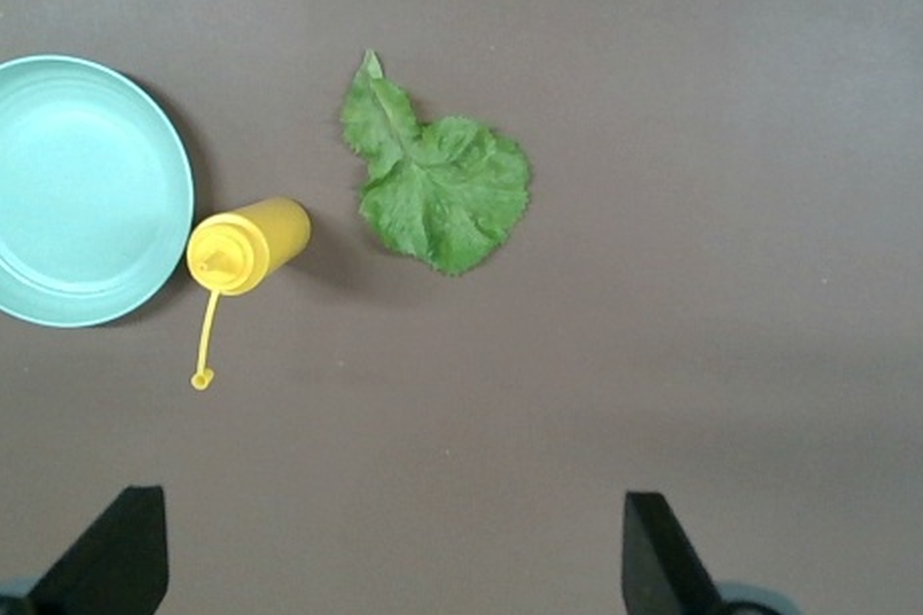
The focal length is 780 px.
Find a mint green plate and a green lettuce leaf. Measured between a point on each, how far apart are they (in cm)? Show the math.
Mint green plate: at (57, 167), depth ≈ 57.9 cm
Green lettuce leaf: at (445, 191), depth ≈ 56.7 cm
Gap across the image ≈ 29.1 cm
Depth gap = 57.9 - 56.7 = 1.2 cm
Total distance = √(gap across the image² + depth gap²) = √(29.1² + 1.2²) = 29.1 cm
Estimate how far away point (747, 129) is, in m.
0.566
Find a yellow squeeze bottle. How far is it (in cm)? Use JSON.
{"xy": [236, 248], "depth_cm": 43.5}
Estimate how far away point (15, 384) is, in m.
0.609
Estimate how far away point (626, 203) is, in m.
0.576
